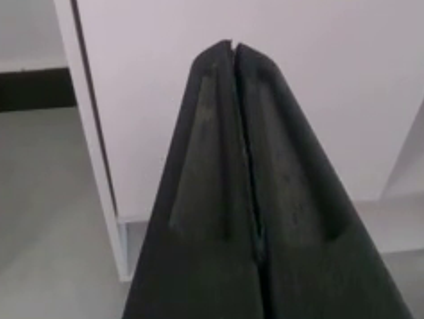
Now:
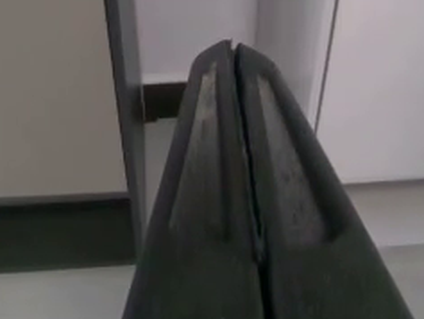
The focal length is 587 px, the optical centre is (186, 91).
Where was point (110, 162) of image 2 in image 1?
out of view
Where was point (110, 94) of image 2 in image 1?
out of view
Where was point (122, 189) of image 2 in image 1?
out of view
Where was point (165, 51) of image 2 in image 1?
out of view
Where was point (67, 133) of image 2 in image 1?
out of view
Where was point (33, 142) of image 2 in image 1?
out of view
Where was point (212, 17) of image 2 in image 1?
out of view
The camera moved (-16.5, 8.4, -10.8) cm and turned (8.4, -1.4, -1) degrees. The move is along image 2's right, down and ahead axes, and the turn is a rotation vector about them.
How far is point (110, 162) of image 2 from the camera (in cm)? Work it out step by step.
Match in image 1: out of view, so can't triangulate
Estimated depth ≈ 53.3 cm
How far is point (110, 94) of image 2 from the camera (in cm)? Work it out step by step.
Match in image 1: out of view, so can't triangulate
Estimated depth ≈ 48.3 cm
